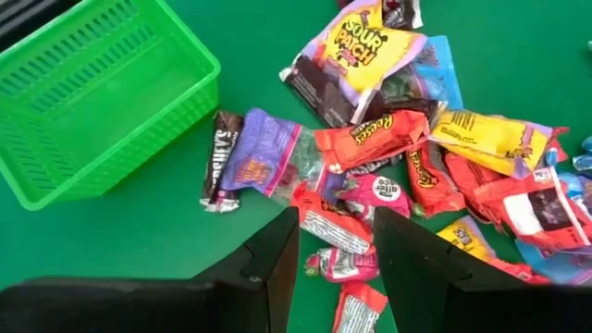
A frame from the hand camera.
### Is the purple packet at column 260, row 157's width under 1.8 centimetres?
no

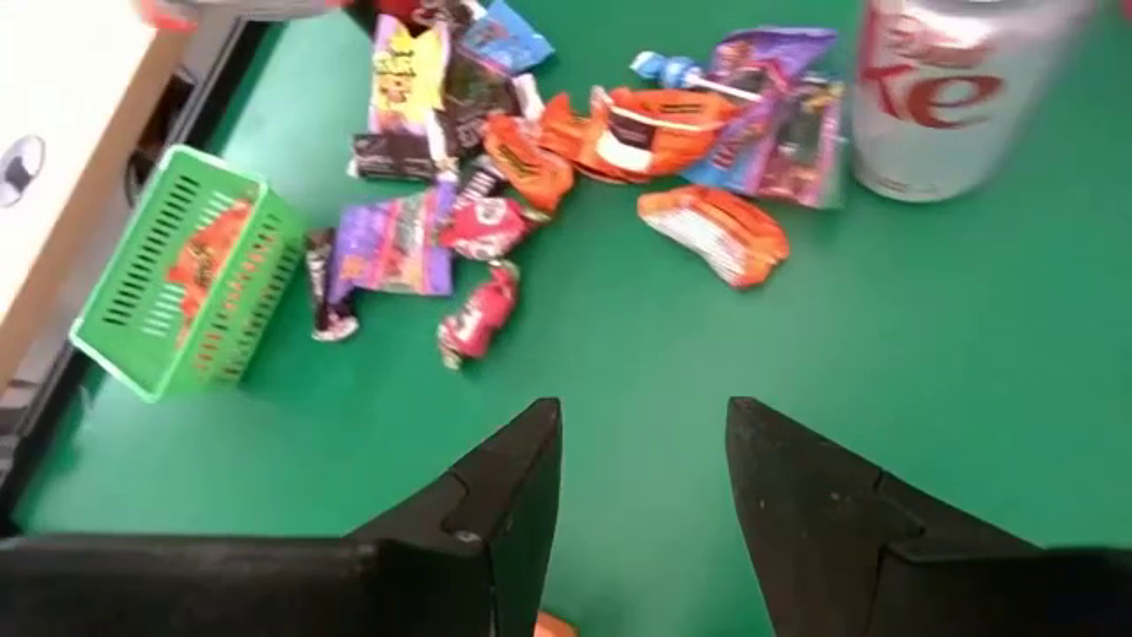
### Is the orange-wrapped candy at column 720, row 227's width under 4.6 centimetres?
yes

